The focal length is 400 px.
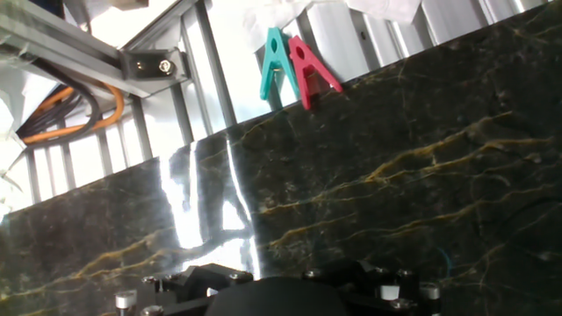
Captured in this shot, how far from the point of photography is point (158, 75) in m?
0.326

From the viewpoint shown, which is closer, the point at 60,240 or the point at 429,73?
the point at 429,73

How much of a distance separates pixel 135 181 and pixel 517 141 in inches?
11.38

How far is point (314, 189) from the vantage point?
292 mm

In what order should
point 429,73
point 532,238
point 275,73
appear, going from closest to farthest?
point 532,238 < point 429,73 < point 275,73

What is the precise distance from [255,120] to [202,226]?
0.093 metres

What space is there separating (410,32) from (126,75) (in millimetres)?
216

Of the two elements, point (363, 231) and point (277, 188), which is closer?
point (363, 231)

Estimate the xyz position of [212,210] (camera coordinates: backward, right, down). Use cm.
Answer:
(-31.2, -5.6, 4.4)

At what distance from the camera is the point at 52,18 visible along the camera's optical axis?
0.251m

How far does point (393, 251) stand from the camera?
0.271 m

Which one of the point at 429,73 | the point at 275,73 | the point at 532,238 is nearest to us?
the point at 532,238

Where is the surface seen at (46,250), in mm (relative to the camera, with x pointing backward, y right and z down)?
(-352, -209, 85)

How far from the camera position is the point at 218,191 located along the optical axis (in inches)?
12.31

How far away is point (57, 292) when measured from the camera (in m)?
0.343

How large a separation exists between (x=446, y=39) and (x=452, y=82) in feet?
0.102

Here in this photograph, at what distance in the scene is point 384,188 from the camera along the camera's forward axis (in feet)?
0.913

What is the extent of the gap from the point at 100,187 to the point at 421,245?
26.5 centimetres

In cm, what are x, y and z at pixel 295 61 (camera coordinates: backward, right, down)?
(-29.6, 0.9, -6.9)

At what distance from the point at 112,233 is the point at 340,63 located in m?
0.233

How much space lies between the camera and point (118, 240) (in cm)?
33.3

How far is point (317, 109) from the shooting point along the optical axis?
11.77 inches

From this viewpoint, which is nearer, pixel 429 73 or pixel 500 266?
pixel 500 266
